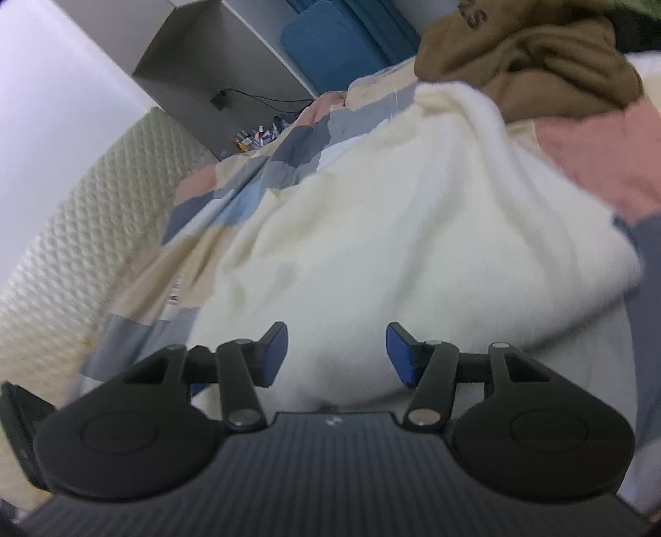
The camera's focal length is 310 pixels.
Give me the depth of the surface at (349, 63).
A: 615 mm
B: 1310 mm
B

Give me the range from the camera to the surface at (259, 129).
A: 1637 mm
B: 9505 mm
C: 2942 mm
D: 5288 mm
A

Which has the lower depth value, the surface at (397, 89) or the surface at (495, 45)?
A: the surface at (495, 45)
B: the surface at (397, 89)
A

How far into the scene is the surface at (237, 158), counting from the camera?
A: 543 mm
B: 1763 mm
C: 978 mm
C

The surface at (510, 294) or the surface at (201, 57): which one is nearer the camera?
A: the surface at (510, 294)
B: the surface at (201, 57)
A

